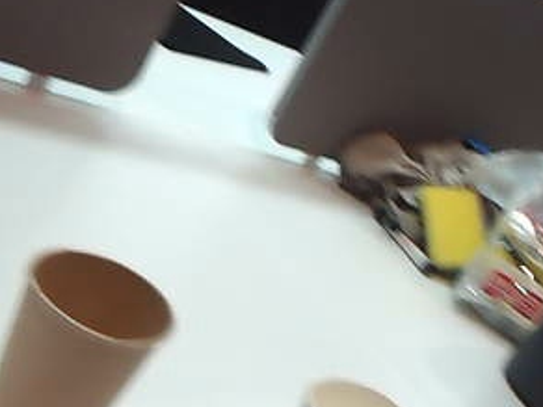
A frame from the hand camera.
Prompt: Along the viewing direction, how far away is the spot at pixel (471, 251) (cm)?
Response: Close to 100.3 centimetres.

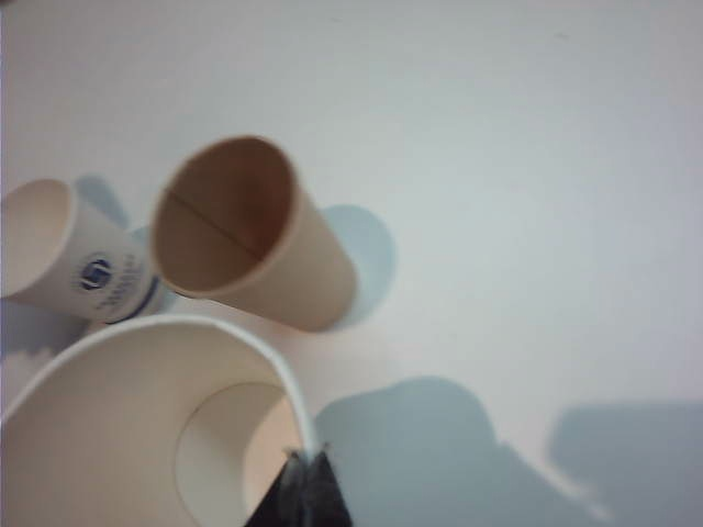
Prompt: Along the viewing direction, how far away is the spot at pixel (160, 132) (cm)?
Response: Close to 39.6 centimetres.

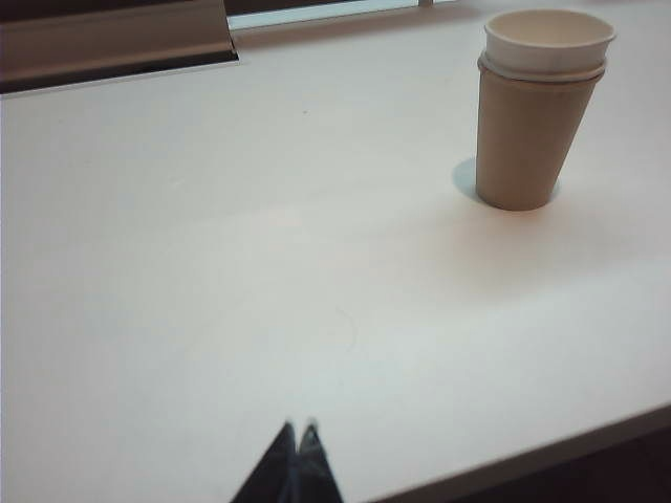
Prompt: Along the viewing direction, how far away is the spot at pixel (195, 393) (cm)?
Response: Close to 23.7 centimetres.

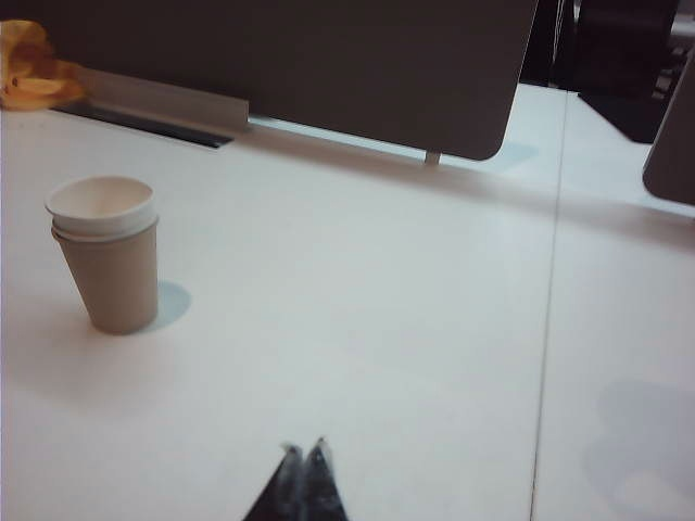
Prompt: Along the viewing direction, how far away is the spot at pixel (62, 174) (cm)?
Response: Close to 66.9 centimetres.

